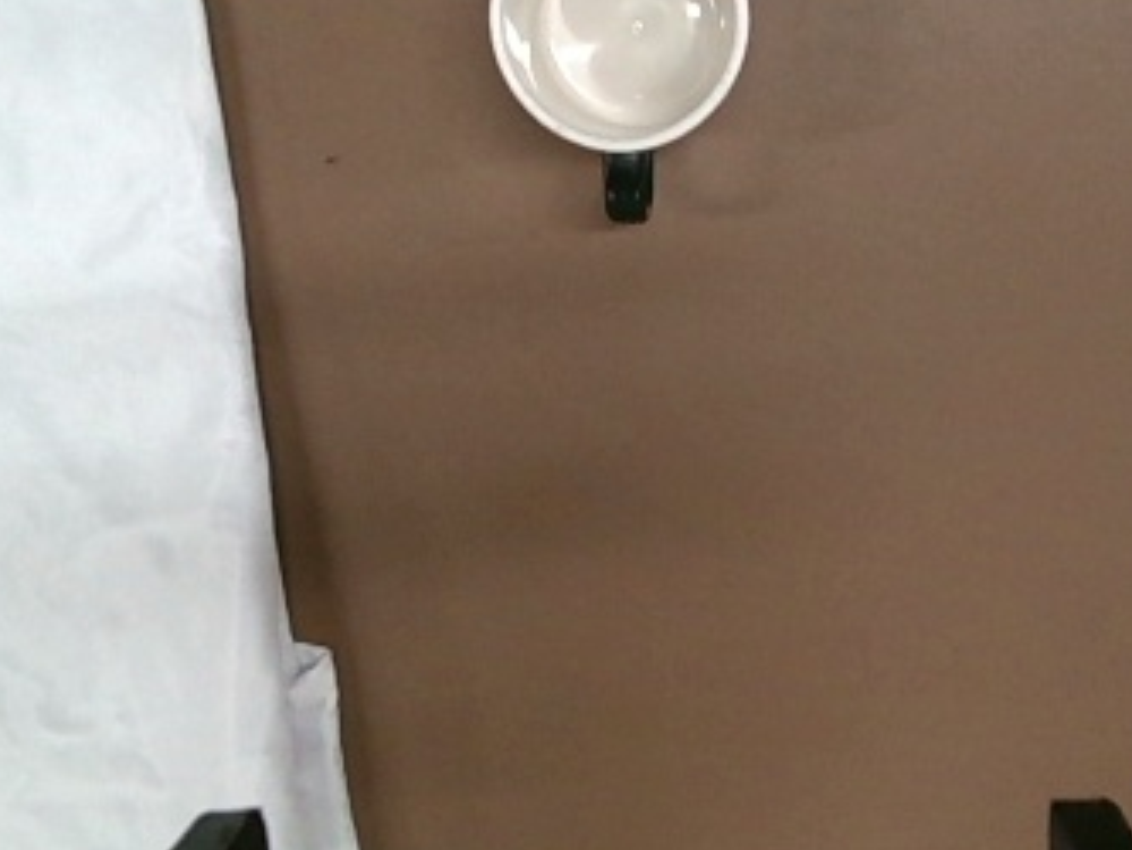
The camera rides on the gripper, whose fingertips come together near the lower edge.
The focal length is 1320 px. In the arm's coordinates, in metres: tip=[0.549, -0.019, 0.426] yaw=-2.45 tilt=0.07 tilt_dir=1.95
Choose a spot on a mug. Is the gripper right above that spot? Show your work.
Mug: at (620, 22)
Spot straight below the gripper: (734, 314)
Offset right in the picture: about -0.046 m
Offset up in the picture: about 0.124 m
Picture right, in the arm's axes = (cos(yaw), sin(yaw)) = (cos(-2.45), sin(-2.45)) = (-0.770, -0.638)
Picture up, in the arm's axes = (-sin(yaw), cos(yaw)) = (0.638, -0.770)
Move = offset right * picture right + offset up * picture up = -0.046 * (-0.770, -0.638) + 0.124 * (0.638, -0.770) = (0.115, -0.066) m
New position = tip + move = (0.549, -0.019) + (0.115, -0.066) = (0.664, -0.085) m
Distance to move = sqrt(0.115^2 + (-0.066)^2) = 0.133 m
Lined up (within 0.02 m)? 0.133 >= 0.02, so no
